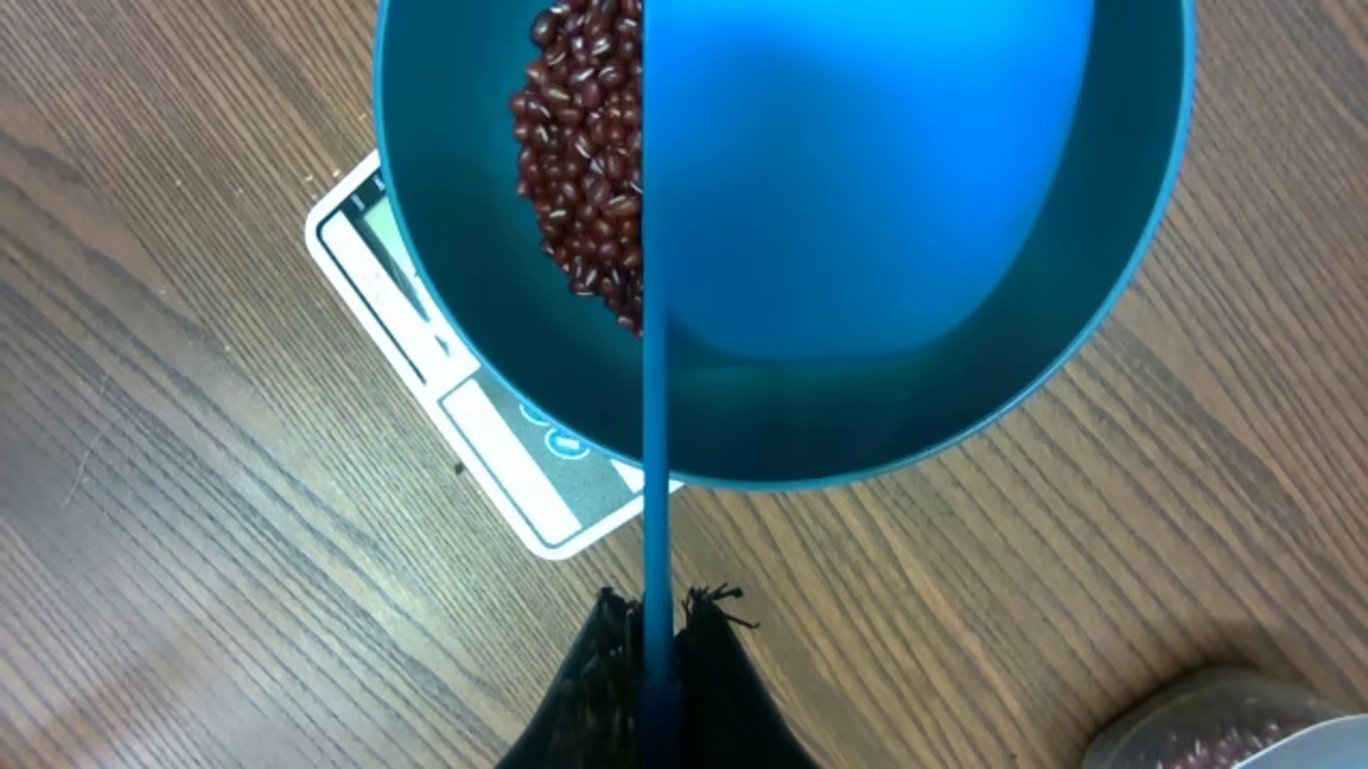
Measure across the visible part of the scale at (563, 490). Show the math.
True span ≈ 15.2 cm
Edges: (325, 197), (604, 534)
Apparent span = √((604 − 325)² + (534 − 197)²) = 438 px
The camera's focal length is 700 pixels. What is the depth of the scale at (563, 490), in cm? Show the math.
Depth = focal length × true span / apparent span = 700 × 15.2 / 438 = 24.3 cm
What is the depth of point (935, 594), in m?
0.256
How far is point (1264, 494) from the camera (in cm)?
24.2
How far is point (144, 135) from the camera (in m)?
0.256
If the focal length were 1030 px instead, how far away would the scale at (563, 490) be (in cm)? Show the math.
Depth = focal length × true span / apparent span = 1030 × 15.2 / 438 = 35.7 cm
